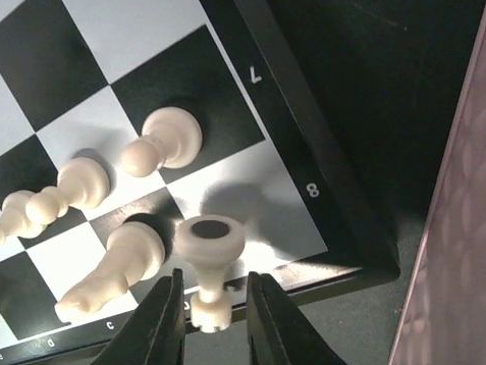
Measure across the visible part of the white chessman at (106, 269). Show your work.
Actual size ≈ 3.1 cm
Edges: (61, 298), (159, 236)
Size in the image = sqrt((159 - 61)^2 + (298 - 236)^2) = 116 px
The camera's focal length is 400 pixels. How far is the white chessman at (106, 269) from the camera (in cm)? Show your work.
Distance from the camera = focal length * actual size / size in the image = 400 * 3.1 / 116 = 10.7 cm
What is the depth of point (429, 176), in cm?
10.3
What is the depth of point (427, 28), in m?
0.09
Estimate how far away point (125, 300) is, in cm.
12.9
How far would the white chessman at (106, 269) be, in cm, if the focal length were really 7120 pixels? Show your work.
Distance from the camera = focal length * actual size / size in the image = 7120 * 3.1 / 116 = 190.3 cm
